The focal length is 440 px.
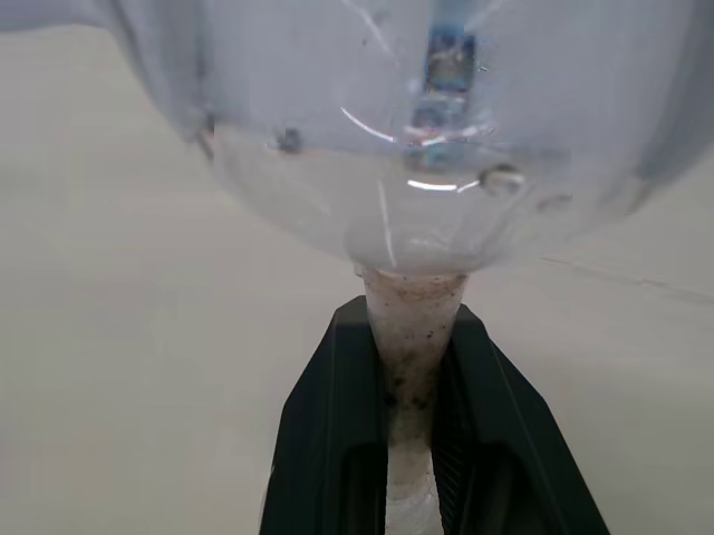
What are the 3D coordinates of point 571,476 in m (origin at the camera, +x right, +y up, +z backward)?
(0.029, -0.028, -0.058)

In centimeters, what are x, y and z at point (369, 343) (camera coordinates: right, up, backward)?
(0.3, -1.2, -7.0)

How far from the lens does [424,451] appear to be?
0.07 metres

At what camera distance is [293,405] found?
6.2cm

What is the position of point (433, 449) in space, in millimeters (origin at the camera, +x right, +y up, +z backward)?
(14, -30, -73)

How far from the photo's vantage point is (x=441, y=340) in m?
0.07

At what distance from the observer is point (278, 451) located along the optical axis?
0.191ft

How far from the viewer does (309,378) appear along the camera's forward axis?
0.215ft

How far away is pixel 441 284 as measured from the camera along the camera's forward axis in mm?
64

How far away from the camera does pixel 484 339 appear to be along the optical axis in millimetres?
72

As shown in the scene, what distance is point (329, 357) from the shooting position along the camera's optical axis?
6.8 centimetres

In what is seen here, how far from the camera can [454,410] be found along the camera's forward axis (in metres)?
0.07
